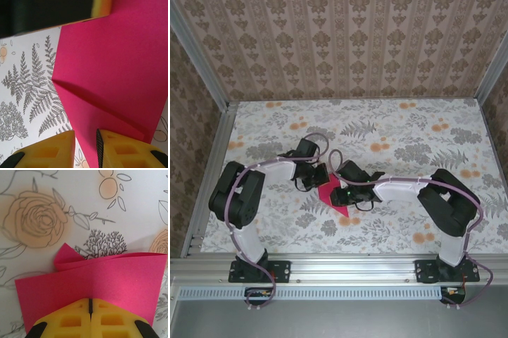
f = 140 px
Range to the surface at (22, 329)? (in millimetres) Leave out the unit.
80
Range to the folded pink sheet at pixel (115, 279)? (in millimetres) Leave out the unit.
93
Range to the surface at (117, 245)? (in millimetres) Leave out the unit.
94
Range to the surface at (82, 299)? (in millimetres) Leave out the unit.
88
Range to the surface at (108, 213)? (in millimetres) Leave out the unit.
83
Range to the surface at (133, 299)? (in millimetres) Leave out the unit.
106
